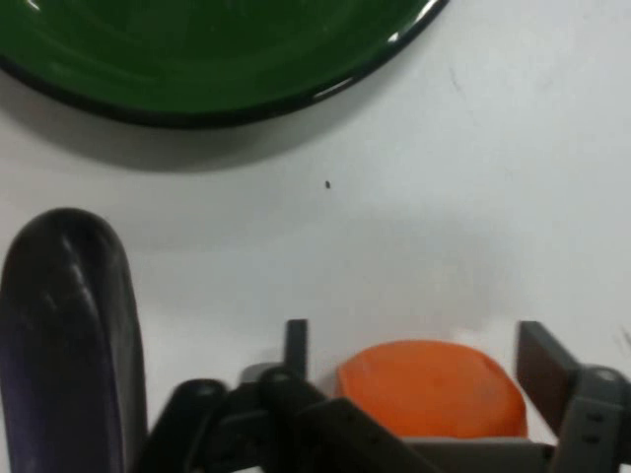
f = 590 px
Of the spot at (104, 289) and the spot at (588, 337), which has the smaller depth? Format: JSON -> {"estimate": "spot at (104, 289)"}
Checking: how far is the spot at (556, 46) from my camera right now, in inches? Format: JSON -> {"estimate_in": 9.2}
For the log: distance between the spot at (75, 89) and the spot at (556, 46), in inches? Format: JSON -> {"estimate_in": 7.1}
distance camera the spot at (462, 258)
Use inches. Format: JSON -> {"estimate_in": 9.1}
